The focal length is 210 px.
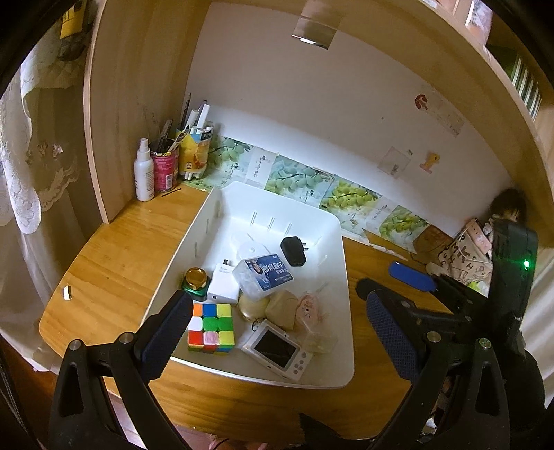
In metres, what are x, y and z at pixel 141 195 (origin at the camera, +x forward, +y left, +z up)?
(0.370, 0.280, 0.074)

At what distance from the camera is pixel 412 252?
0.585 metres

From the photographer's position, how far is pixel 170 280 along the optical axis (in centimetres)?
23.0

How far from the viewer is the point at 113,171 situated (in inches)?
11.07

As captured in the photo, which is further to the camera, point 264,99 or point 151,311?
point 264,99

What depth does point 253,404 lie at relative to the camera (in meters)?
0.210

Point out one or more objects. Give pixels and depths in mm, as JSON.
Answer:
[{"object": "white tray", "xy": [329, 254], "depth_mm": 385}]

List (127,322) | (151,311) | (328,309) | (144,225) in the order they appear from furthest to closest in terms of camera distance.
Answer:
(144,225) > (328,309) > (127,322) > (151,311)

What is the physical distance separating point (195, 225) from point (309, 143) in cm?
33.1

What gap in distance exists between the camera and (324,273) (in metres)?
0.374

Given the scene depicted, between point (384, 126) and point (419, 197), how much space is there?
24.0 cm

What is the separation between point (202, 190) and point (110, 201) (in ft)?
0.714

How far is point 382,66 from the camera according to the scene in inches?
12.32

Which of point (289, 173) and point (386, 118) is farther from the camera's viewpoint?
point (289, 173)

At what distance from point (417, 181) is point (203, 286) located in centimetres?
56.8

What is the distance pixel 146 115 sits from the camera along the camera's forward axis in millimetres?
304

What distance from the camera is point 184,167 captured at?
0.438 metres

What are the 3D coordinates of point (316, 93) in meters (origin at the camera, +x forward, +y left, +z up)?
(0.388, -0.085, 0.300)
